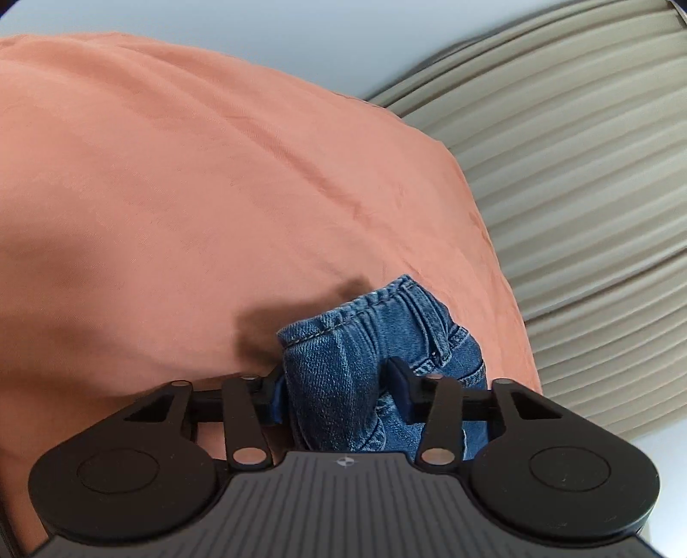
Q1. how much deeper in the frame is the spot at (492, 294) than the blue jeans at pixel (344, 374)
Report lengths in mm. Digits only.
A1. 417

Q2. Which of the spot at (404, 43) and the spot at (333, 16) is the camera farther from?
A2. spot at (404, 43)

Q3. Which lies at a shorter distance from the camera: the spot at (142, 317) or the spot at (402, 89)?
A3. spot at (142, 317)

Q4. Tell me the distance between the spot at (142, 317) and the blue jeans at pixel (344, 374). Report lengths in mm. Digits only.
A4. 77

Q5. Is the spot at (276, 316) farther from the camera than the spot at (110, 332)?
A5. Yes.

